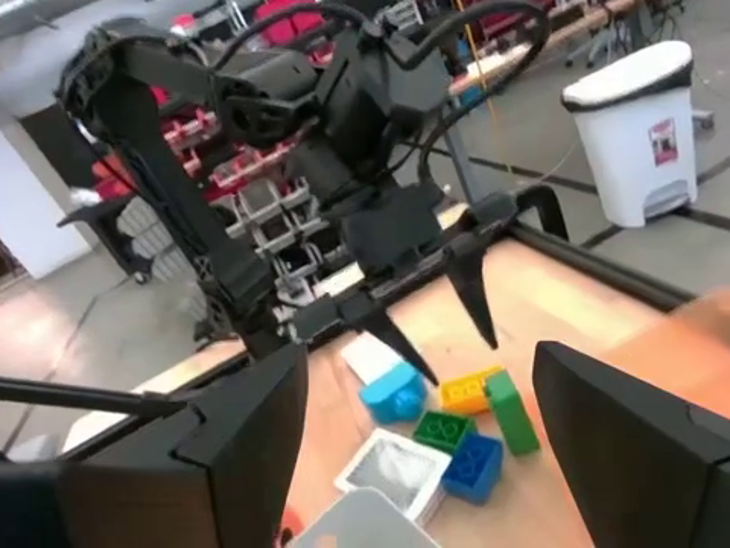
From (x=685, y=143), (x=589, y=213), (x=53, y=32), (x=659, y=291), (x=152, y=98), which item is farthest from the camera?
(x=53, y=32)

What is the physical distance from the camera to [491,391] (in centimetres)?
37.7

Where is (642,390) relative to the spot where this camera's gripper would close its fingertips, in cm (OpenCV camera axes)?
(3.2, -0.1, -3.2)

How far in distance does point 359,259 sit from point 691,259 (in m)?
1.83

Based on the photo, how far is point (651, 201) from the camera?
6.498ft

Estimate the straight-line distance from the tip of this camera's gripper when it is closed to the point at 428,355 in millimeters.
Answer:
453

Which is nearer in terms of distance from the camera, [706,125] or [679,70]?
[679,70]

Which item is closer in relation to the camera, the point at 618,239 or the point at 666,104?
the point at 666,104

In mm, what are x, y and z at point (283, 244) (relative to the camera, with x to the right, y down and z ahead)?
(-372, -135, 2260)

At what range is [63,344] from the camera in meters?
3.59

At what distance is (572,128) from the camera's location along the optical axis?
324.7 cm

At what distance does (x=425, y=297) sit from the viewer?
0.66 meters

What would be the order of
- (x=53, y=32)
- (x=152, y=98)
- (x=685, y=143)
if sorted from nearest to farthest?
(x=152, y=98), (x=685, y=143), (x=53, y=32)

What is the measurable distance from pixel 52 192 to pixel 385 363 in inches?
206.84

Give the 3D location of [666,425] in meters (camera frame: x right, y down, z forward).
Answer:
(0.041, 0.021, 0.065)

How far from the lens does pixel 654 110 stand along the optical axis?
1788 millimetres

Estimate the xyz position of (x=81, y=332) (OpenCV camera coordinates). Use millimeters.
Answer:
(-2202, 456, 3813)

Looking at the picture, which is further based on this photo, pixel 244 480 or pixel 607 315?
pixel 607 315

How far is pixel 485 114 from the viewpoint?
424.8 cm

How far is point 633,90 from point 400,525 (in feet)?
6.18

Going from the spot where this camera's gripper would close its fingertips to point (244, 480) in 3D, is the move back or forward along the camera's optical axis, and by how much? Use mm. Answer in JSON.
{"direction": "back", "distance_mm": 41}

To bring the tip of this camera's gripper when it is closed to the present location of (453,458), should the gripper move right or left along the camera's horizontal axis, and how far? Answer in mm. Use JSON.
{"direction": "right", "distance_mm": 59}

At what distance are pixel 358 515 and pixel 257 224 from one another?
198.4 centimetres

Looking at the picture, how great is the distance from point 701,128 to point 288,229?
2.18 metres

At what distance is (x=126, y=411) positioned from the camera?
0.62m

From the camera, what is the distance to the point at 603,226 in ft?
7.11

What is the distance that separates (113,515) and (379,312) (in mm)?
310
